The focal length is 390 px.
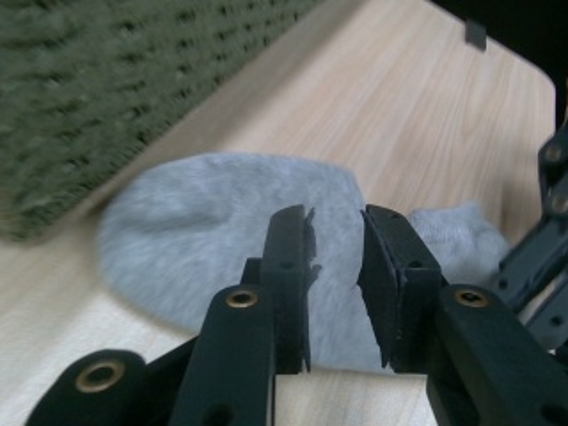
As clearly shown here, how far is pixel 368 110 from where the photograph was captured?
226 mm

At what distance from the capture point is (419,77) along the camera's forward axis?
0.27 meters

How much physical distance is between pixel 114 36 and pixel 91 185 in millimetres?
54

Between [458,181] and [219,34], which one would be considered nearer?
[219,34]

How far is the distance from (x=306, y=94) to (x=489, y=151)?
0.13m

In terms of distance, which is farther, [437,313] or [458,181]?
[458,181]

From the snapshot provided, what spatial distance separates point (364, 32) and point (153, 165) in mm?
199

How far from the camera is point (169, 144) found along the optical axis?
0.17 m

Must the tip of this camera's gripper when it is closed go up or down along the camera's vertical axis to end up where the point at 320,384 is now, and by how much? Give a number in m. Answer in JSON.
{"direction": "down", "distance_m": 0.050}

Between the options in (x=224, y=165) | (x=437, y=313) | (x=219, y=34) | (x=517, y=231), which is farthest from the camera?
(x=517, y=231)

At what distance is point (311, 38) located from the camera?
9.91 inches

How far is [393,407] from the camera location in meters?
0.13

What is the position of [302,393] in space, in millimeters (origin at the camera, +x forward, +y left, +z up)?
(128, -6, -60)

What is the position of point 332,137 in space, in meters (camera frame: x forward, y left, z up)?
(0.203, -0.026, 0.040)

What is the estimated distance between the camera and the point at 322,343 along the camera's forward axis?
0.12 metres

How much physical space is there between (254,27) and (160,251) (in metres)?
0.14

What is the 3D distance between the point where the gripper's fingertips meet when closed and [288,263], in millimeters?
41

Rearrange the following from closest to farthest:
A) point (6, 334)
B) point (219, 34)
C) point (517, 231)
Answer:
point (6, 334) < point (219, 34) < point (517, 231)

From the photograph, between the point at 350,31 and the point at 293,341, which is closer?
the point at 293,341

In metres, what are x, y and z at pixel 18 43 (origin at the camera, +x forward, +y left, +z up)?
(0.088, 0.059, 0.038)

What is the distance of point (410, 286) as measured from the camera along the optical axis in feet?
0.23

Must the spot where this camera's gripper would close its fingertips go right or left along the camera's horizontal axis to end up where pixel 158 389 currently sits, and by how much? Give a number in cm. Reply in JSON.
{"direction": "left", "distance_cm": 3.3}

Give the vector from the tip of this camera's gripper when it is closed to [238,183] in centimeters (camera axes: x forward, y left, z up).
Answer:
(2.3, 3.0, 1.8)

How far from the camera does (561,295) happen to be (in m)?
0.12

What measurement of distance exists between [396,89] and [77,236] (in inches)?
8.07

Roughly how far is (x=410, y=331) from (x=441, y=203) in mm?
146

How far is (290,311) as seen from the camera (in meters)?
0.07
